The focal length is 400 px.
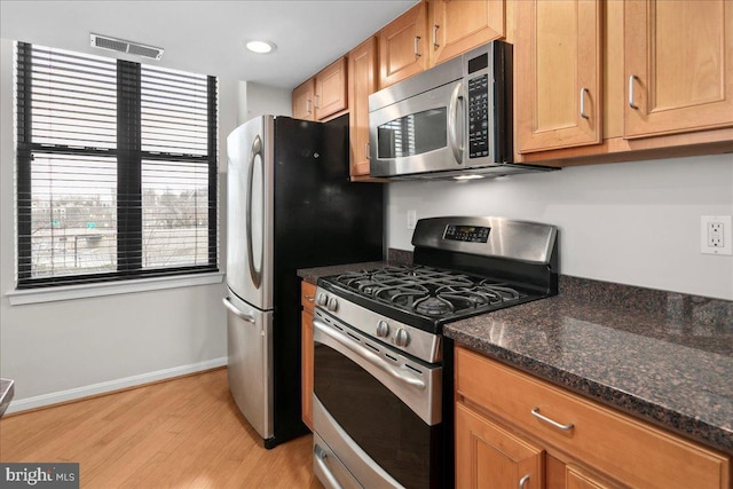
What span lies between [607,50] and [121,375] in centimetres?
331

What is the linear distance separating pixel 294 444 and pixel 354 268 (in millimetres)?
1032

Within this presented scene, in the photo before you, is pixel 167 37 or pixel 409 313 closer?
pixel 409 313

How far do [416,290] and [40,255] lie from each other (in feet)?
8.22

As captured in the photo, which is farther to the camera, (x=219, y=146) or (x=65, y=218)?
(x=219, y=146)

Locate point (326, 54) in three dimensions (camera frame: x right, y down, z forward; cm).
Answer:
(-23, -113, 235)

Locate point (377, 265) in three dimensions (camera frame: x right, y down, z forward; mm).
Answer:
(65, 123, 2355)

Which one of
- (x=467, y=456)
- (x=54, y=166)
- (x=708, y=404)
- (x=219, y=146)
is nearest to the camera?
(x=708, y=404)

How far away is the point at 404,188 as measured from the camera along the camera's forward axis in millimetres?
2430

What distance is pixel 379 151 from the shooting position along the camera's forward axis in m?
2.00

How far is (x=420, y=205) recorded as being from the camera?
2.30m

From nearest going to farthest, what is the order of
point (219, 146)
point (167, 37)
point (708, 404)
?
point (708, 404) < point (167, 37) < point (219, 146)

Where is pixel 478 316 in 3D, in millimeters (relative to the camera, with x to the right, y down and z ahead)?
(358, 231, 1268)

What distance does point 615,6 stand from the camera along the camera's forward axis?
1112 mm

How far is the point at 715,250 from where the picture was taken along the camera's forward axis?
1204 millimetres

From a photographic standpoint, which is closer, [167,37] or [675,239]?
[675,239]

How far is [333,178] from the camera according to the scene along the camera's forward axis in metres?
2.31

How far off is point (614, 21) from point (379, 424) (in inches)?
57.6

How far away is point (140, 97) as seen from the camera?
9.37 ft

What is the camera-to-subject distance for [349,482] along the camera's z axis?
158 centimetres

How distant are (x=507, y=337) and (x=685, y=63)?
823 millimetres

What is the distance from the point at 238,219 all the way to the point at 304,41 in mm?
1063

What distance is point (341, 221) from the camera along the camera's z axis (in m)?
2.36
